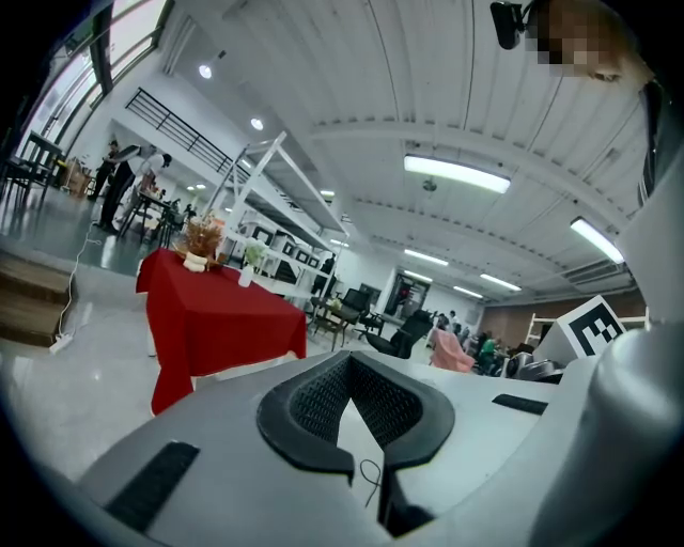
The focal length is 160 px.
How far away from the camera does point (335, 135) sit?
1.722m

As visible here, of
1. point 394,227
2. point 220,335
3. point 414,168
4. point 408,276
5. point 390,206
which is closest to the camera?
point 220,335

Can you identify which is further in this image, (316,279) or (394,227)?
(394,227)

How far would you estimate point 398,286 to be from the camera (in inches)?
191.84

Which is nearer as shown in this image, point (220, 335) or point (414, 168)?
point (220, 335)

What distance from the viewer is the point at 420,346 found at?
435.7cm

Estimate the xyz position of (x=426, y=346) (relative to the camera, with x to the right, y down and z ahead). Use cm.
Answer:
(256.5, 240.8, 460.9)

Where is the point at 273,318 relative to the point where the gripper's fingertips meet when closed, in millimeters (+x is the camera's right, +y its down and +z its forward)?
(-327, 152, 542)

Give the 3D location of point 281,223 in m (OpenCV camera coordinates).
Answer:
(-0.896, -0.661, 2.093)

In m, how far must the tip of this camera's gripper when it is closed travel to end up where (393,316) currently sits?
5.013

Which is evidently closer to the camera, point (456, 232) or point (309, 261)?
point (309, 261)

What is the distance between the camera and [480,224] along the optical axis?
2.394m

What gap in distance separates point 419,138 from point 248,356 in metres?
2.244

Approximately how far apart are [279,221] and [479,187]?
279.2 centimetres

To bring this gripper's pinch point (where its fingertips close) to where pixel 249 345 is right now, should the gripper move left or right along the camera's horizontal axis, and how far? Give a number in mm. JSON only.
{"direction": "left", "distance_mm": 397}

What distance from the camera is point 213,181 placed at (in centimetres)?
416.3

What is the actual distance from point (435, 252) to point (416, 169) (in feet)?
11.066

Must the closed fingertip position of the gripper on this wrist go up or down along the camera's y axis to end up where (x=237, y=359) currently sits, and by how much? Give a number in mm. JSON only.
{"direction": "down", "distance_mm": 289}

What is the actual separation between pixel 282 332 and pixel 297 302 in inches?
91.92

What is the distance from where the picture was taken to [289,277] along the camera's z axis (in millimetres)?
5293

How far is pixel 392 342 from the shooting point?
7.597 ft

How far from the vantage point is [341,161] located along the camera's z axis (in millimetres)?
2465

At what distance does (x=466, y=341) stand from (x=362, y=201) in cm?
508.9

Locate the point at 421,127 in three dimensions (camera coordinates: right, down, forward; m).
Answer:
(0.783, -1.512, 1.270)

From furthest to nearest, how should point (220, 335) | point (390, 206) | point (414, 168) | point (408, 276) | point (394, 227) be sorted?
1. point (408, 276)
2. point (394, 227)
3. point (390, 206)
4. point (414, 168)
5. point (220, 335)

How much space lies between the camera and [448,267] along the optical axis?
4.551 metres

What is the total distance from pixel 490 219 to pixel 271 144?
3.220 metres
